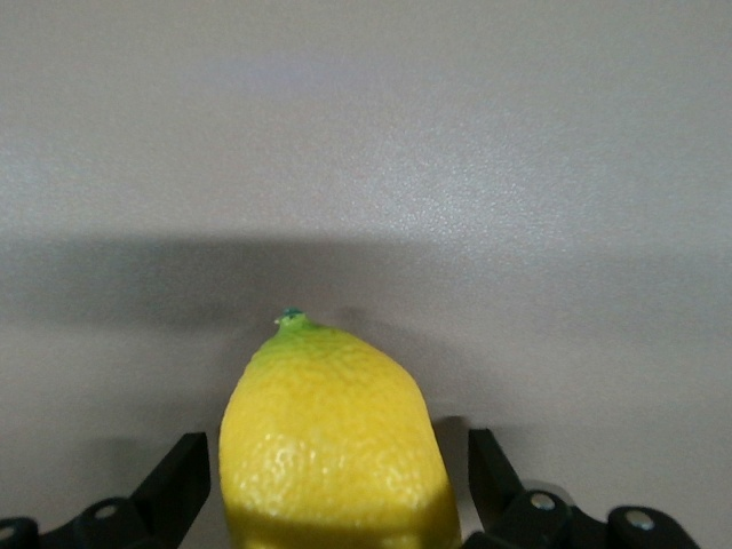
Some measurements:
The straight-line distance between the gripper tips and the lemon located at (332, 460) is 7.0cm.
